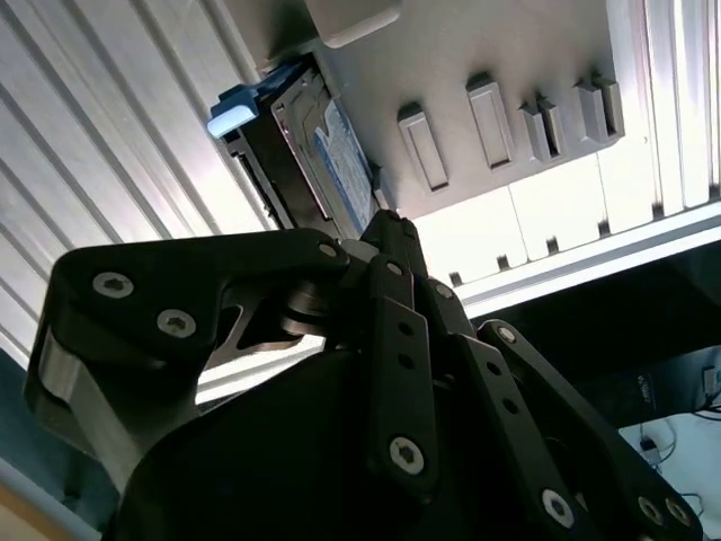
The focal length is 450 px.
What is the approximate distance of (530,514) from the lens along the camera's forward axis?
0.064m

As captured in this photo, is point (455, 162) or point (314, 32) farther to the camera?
point (455, 162)

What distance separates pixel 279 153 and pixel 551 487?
0.131 m

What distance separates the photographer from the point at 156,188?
331 mm

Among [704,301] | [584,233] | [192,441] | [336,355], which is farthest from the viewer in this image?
[704,301]

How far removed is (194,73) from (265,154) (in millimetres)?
173

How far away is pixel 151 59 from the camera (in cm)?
28.6

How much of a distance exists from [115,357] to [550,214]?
0.326 meters

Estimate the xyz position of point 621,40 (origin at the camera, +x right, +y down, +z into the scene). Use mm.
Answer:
(162, -141, 273)

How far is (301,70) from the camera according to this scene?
0.220 metres

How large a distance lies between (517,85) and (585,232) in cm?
13.0

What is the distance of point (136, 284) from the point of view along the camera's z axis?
0.256 feet

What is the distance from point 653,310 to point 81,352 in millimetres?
1343

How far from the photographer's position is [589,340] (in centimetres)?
115.0

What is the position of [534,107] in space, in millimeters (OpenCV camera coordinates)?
(112, -103, 283)

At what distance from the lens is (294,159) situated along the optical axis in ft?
0.525

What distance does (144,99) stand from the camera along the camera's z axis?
0.299 metres

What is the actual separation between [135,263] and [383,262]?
0.062m

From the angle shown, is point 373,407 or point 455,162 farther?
point 455,162

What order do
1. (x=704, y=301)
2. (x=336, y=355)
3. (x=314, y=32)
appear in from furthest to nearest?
(x=704, y=301) → (x=314, y=32) → (x=336, y=355)

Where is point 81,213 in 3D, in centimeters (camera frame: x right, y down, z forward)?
(-21.5, -4.2, 34.2)

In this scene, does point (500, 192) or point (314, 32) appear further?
point (500, 192)

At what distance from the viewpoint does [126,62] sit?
11.30 inches
